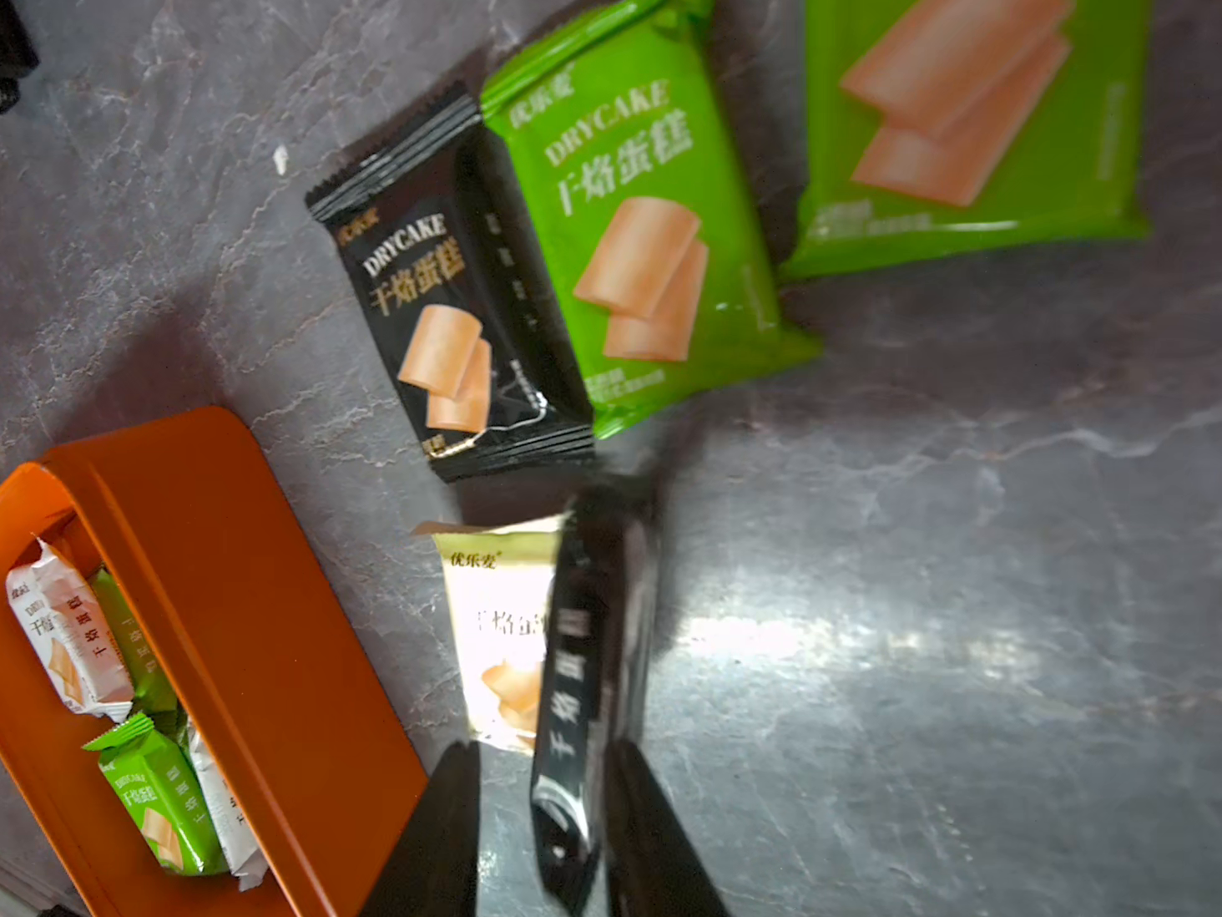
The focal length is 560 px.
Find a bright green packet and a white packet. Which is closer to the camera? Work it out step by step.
Bright green packet: pixel (601, 107), depth ~ 11.5 cm
White packet: pixel (61, 619), depth ~ 25.9 cm
Compare the depths: 11.5 < 25.9
Closer: bright green packet
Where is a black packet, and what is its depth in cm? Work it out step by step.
Location: (406, 211)
Edges: (370, 328), (526, 271)
Apparent size = sqrt((526 - 370)**2 + (328 - 271)**2) = 166 px
Actual size ~ 4.5 cm
Distance = focal length * actual size / apparent size = 560 * 4.5 / 166 = 15.2 cm
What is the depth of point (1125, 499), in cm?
10.6
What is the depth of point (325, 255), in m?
0.175
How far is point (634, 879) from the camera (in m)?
0.070
